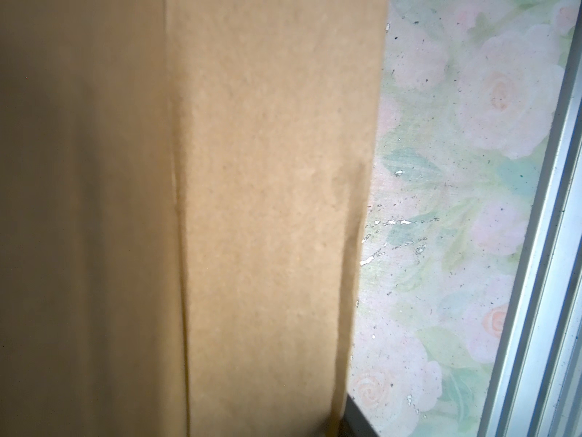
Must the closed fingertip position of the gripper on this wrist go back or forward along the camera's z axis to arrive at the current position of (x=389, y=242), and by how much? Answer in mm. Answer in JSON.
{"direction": "forward", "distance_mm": 148}

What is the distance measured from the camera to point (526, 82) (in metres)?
0.244

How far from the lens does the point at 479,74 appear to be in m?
0.239

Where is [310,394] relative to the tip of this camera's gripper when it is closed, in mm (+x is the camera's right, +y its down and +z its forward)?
(19, -15, -26)

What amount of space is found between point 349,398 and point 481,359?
0.836 ft

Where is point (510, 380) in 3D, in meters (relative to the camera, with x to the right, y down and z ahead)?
(0.208, 0.146, 0.256)

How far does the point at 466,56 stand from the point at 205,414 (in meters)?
0.298

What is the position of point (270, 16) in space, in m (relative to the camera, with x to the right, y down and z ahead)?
(-0.005, -0.041, 0.056)

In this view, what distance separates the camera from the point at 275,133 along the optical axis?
0.058 meters

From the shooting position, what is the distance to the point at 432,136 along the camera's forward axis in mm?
237

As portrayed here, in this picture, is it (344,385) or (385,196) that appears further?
(385,196)

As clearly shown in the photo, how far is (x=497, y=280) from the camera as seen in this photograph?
0.818ft

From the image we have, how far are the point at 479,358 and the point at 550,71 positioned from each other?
0.239 m

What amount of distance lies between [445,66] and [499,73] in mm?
45

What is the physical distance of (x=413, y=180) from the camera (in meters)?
0.237

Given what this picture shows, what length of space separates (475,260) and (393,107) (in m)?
0.149

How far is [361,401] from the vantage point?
24.0 cm

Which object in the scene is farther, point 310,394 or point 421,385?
point 421,385

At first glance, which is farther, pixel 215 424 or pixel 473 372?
pixel 473 372

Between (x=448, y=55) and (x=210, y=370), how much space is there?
0.283 metres

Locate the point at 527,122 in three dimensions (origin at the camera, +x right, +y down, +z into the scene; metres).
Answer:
(0.196, -0.075, 0.245)

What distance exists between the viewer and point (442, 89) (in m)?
0.236

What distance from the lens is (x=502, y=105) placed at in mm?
242

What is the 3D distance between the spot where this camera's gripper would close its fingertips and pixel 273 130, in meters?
0.083

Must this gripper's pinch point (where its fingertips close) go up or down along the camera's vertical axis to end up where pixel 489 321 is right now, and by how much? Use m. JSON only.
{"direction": "down", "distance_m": 0.033}
